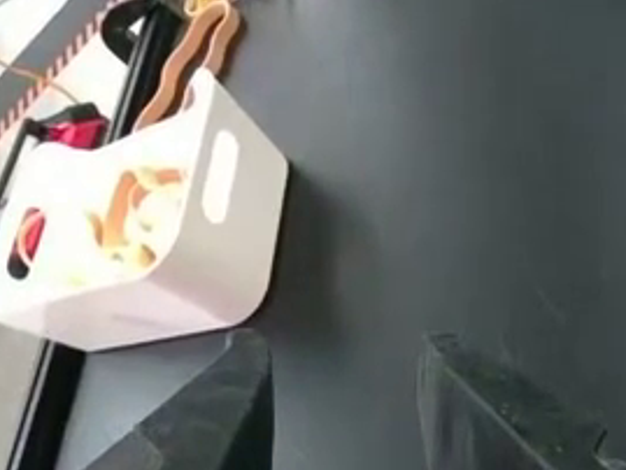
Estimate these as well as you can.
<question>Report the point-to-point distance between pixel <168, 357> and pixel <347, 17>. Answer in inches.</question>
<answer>10.2 inches</answer>
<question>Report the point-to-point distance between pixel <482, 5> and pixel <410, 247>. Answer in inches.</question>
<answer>6.2 inches</answer>
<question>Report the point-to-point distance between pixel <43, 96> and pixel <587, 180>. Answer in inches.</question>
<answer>122.0 inches</answer>
